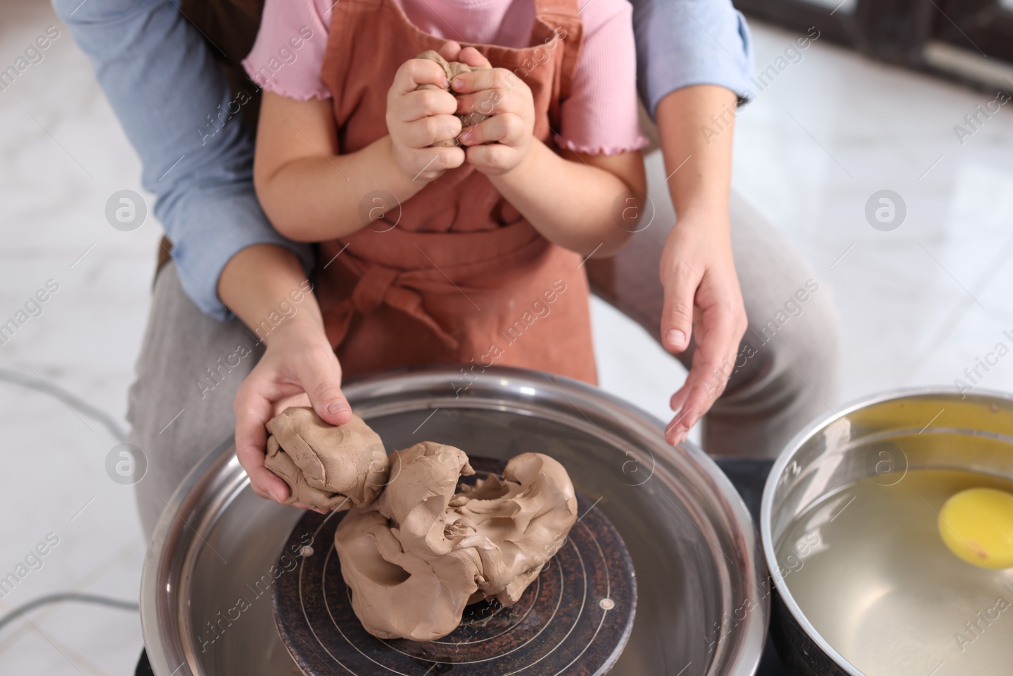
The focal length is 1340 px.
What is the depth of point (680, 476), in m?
1.051
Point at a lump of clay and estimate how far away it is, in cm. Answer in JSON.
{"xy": [450, 539], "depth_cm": 93.5}
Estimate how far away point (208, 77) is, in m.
1.208
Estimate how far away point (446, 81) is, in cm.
97.3
